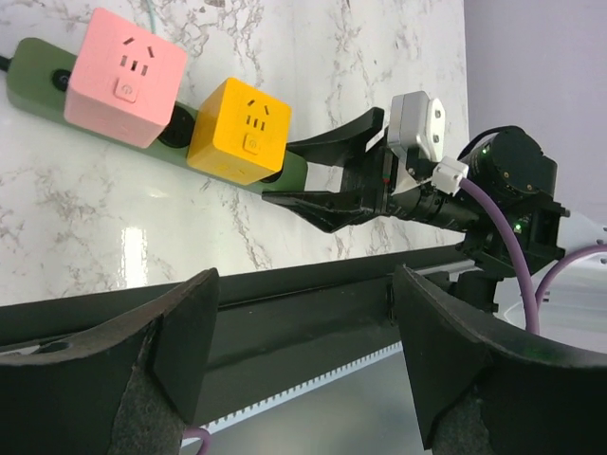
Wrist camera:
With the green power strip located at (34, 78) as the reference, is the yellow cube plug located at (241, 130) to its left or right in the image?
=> right
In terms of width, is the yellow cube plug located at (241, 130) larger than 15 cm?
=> no
